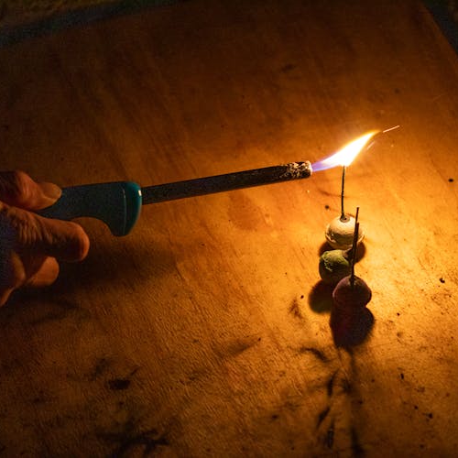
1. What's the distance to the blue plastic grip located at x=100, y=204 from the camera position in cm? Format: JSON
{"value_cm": 48.9}
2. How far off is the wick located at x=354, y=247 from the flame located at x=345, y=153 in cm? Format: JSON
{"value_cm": 7.4}
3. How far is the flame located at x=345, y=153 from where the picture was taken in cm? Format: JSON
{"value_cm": 51.5}
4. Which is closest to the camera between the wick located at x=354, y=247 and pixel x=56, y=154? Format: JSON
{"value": "wick located at x=354, y=247"}
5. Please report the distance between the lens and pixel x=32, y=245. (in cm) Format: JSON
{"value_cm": 48.3}
